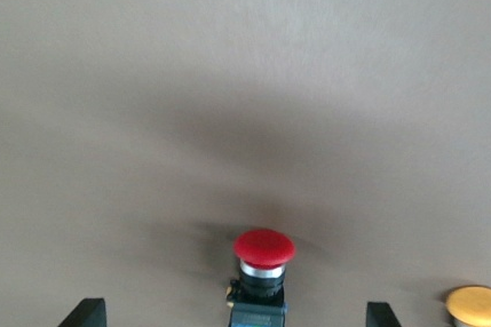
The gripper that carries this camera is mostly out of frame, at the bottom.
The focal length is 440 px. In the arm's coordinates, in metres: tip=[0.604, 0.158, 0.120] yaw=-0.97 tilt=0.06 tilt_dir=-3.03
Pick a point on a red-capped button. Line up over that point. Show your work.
Red-capped button: at (264, 249)
Spot straight below the gripper: (256, 209)
Gap right in the image: about 0.006 m
Gap up in the image: about -0.020 m
Image right, in the arm's axes = (cos(yaw), sin(yaw)) = (cos(-0.97), sin(-0.97)) = (0.565, -0.825)
Image up, in the arm's axes = (-sin(yaw), cos(yaw)) = (0.825, 0.565)
Move = gap right * image right + gap up * image up = 0.006 * (0.565, -0.825) + (-0.020) * (0.825, 0.565) = (-0.013, -0.016) m
Goal = tip + move = (0.604, 0.158) + (-0.013, -0.016) = (0.591, 0.142) m
Length of the move = sqrt((-0.013)^2 + (-0.016)^2) = 0.021 m
Lined up before moving (within 0.02 m)? 0.021 >= 0.02, so no
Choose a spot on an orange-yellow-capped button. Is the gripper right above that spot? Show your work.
Orange-yellow-capped button: at (484, 309)
Spot straight below the gripper: (256, 209)
Gap right in the image: about 0.144 m
Gap up in the image: about -0.060 m
Image right, in the arm's axes = (cos(yaw), sin(yaw)) = (cos(-0.97), sin(-0.97)) = (0.565, -0.825)
Image up, in the arm's axes = (-sin(yaw), cos(yaw)) = (0.825, 0.565)
Move = gap right * image right + gap up * image up = 0.144 * (0.565, -0.825) + (-0.060) * (0.825, 0.565) = (0.032, -0.153) m
Goal = tip + move = (0.604, 0.158) + (0.032, -0.153) = (0.636, 0.005) m
Length of the move = sqrt(0.032^2 + (-0.153)^2) = 0.156 m
Lined up (within 0.02 m)? 0.156 >= 0.02, so no
